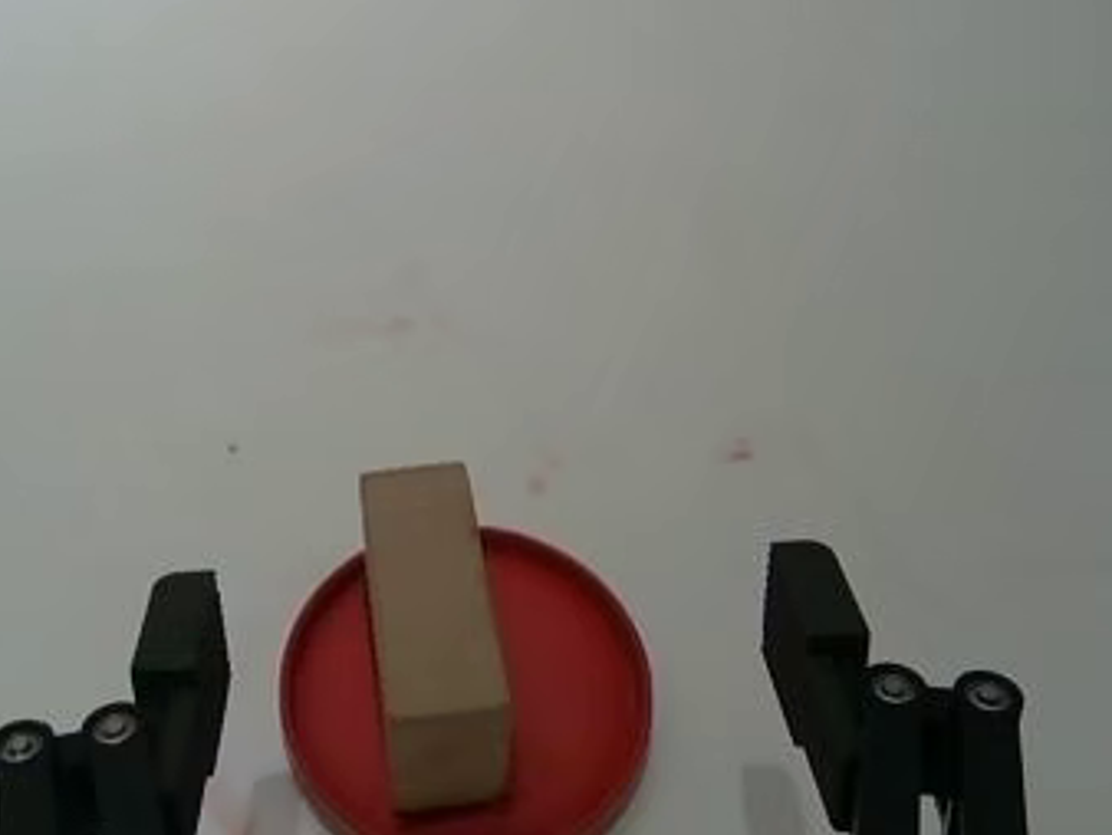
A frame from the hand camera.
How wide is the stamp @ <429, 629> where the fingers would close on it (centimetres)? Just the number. 1.9
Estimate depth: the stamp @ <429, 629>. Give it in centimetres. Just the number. 20.7
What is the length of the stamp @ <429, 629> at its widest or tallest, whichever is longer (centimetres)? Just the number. 5.9
